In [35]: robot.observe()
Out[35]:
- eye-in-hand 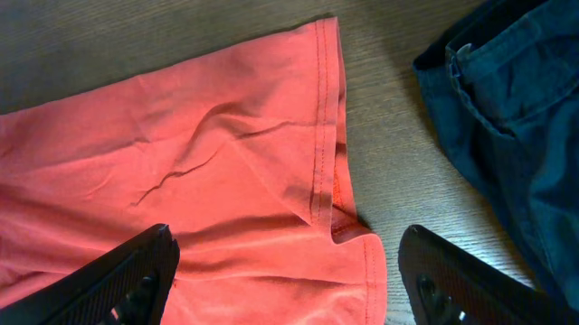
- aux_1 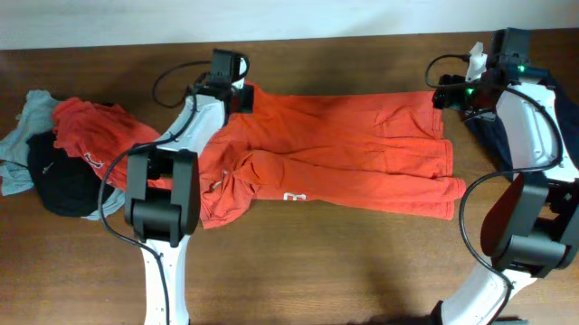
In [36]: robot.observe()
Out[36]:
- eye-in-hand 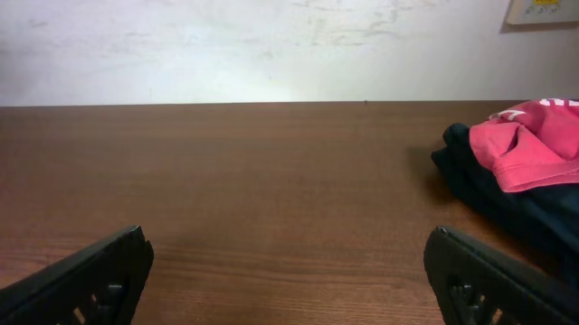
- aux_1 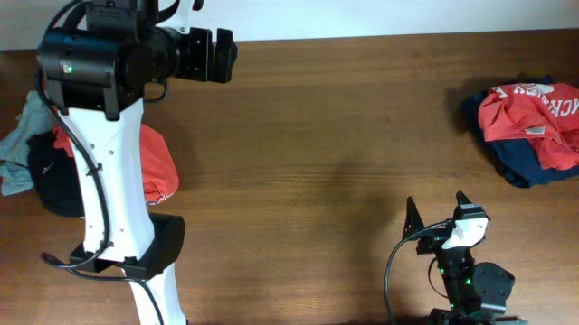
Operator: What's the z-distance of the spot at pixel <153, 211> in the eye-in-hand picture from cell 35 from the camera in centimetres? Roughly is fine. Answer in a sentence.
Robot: The spot at pixel <153, 211> in the eye-in-hand picture from cell 35 sits about 24 cm away.
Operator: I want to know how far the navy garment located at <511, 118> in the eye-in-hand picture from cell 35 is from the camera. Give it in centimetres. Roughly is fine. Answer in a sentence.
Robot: The camera is 12 cm from the navy garment located at <511, 118> in the eye-in-hand picture from cell 35.
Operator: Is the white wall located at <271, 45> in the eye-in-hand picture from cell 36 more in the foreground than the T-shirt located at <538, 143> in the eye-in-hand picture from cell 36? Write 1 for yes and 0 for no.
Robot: 0
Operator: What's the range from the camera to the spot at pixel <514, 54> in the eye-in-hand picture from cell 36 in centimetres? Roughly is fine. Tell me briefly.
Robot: Maybe 53 cm.
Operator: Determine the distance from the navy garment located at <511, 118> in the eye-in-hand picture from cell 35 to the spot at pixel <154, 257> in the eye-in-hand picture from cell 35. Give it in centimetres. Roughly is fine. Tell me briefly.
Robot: About 15 cm apart.
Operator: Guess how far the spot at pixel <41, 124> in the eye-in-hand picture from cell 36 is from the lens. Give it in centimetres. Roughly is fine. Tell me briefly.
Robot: Close to 59 cm.
